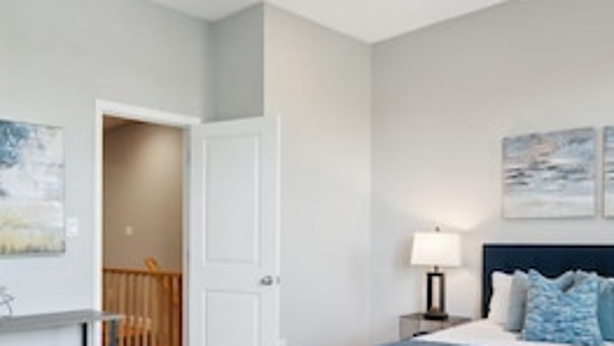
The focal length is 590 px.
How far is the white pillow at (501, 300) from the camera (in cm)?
413.7
